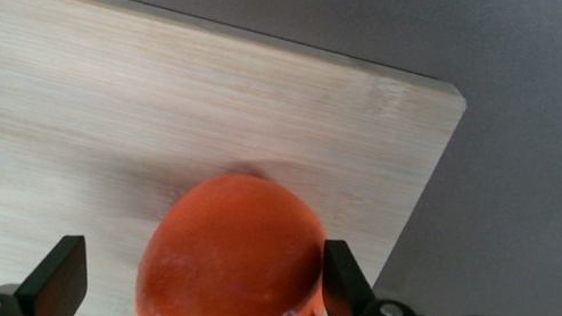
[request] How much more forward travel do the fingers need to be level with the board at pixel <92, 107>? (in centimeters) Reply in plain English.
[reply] The axial distance from the jaws to the board at pixel <92, 107> is 2.0 cm.
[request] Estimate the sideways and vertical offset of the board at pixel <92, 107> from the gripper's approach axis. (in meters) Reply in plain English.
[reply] In the gripper's own frame, pointing the fingers straight at the board at pixel <92, 107> calls for a shift of 0.046 m left and 0.058 m up.
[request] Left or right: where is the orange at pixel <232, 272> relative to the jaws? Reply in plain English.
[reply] The side of the gripper that the orange at pixel <232, 272> is on is the right.
